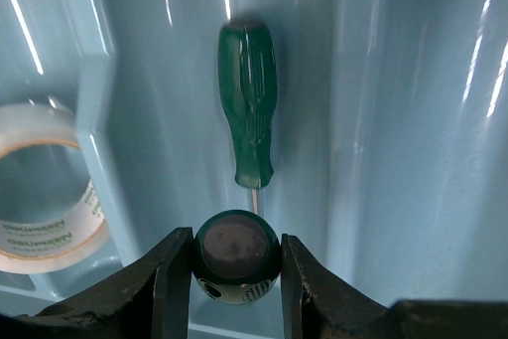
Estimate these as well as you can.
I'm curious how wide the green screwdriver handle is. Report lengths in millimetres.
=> 29
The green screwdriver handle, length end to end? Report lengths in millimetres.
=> 95
